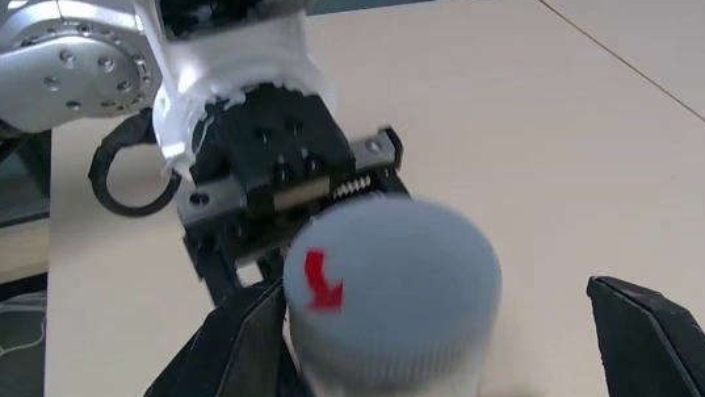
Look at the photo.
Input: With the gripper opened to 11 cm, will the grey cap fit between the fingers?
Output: yes
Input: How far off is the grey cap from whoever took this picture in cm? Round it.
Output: Close to 12 cm.
